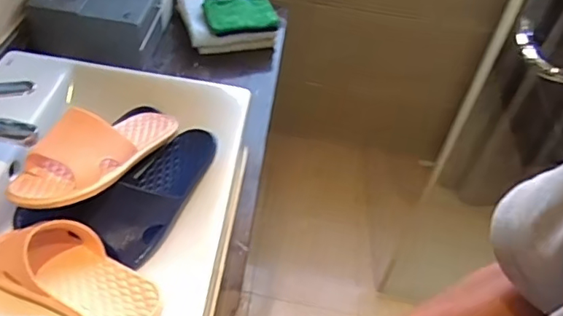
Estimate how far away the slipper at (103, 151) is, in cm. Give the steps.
Opposite edges: (25, 208), (148, 111)
Real size across the view ~ 20.5 cm
Apparent size = sqrt((148 - 25)**2 + (208 - 111)**2) = 157 px
Focal length ~ 530 px
Distance = focal length * real size / apparent size = 530 * 20.5 / 157 = 69.2 cm
